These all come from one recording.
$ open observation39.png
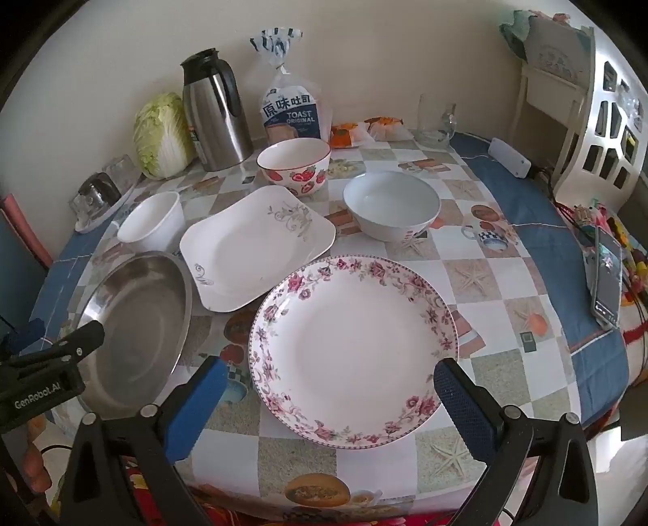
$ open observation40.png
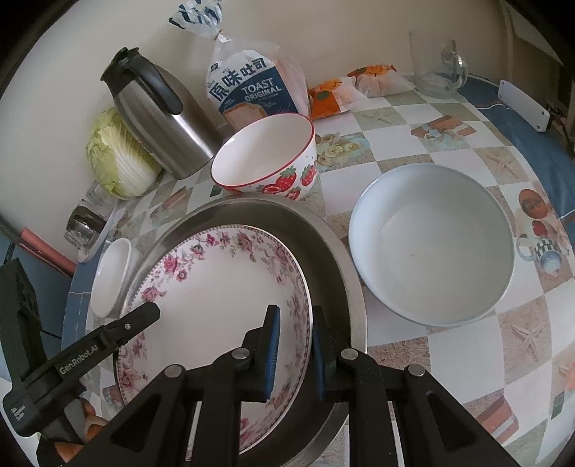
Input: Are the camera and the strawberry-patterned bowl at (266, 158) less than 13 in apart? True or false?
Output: true
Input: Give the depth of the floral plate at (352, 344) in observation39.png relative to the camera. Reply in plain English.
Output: Roughly 9 in.
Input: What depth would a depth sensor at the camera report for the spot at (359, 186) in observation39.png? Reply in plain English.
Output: Estimated at 12 in.
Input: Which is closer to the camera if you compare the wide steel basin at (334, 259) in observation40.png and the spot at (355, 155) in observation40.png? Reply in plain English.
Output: The wide steel basin at (334, 259) in observation40.png, I think.
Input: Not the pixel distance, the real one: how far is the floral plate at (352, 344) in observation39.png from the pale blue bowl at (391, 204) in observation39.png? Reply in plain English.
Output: My estimate is 7 in.
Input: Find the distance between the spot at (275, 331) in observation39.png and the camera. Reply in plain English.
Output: 9 in from the camera.
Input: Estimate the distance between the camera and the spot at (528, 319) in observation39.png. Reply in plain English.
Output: Its depth is about 9 in.
